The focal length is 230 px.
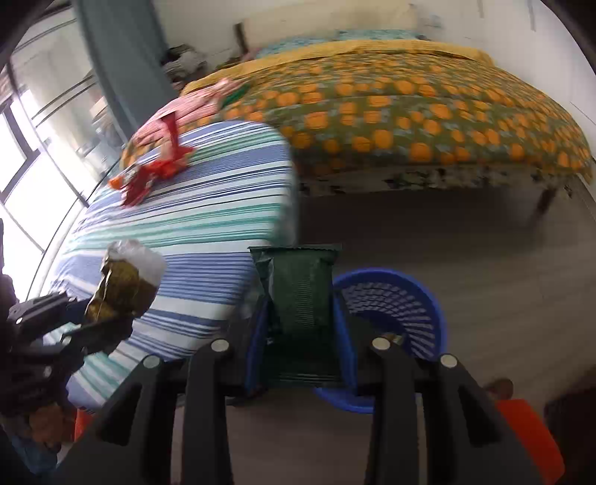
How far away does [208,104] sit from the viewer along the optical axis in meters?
0.516

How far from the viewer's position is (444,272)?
0.600 m

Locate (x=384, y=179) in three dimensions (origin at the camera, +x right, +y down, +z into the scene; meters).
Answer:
(0.249, -0.195, 0.603)

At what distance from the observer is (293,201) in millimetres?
269

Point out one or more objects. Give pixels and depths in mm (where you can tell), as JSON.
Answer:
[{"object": "blue plastic basket", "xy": [403, 302], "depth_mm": 428}, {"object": "window", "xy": [27, 148]}, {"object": "dark green packet", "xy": [301, 294], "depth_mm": 109}, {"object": "pink striped cloth", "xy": [178, 112]}]

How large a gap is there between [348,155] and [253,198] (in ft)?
0.965

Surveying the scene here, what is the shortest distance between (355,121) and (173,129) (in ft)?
1.231

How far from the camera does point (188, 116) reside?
534mm

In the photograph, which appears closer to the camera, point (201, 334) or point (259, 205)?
point (201, 334)

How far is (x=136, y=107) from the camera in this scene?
1245 millimetres

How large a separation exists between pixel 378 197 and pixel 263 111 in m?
0.542

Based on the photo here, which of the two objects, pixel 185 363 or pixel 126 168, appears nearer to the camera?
pixel 185 363

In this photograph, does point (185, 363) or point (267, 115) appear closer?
point (185, 363)

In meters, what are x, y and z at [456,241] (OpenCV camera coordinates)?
(0.537, -0.020, 0.645)

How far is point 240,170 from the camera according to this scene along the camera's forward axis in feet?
1.030

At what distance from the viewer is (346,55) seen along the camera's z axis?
759 mm

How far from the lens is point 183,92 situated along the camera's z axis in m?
0.907
